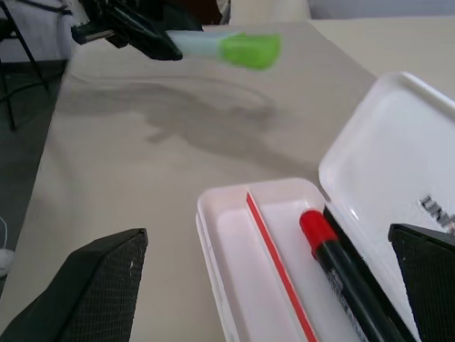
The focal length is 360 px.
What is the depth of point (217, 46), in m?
0.261
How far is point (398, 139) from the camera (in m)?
0.224
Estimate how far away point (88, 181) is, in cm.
28.7
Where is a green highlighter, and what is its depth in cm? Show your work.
Pixel: (257, 52)
Edge pixels: (180, 48), (280, 52)
Apparent span = sqrt((280 - 180)^2 + (52 - 48)^2) = 100 px
True span ≈ 7.6 cm
Distance from the camera = focal length * true span / apparent span = 360 * 7.6 / 100 = 27.4 cm
